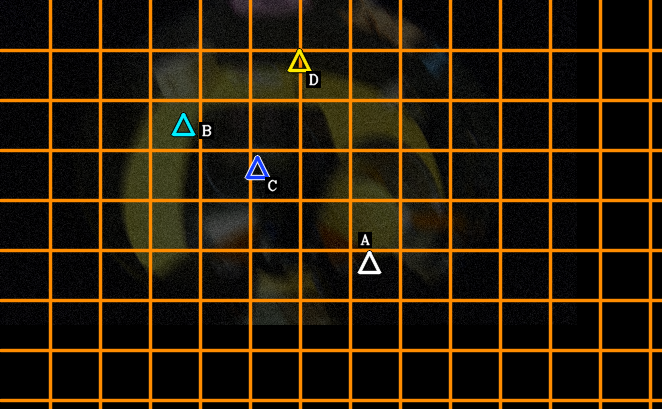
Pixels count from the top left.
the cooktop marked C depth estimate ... 22.0cm
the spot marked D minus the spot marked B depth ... 12.9cm
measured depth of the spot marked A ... 5.7cm
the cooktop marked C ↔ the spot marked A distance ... 20.0cm
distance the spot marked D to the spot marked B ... 45.4cm
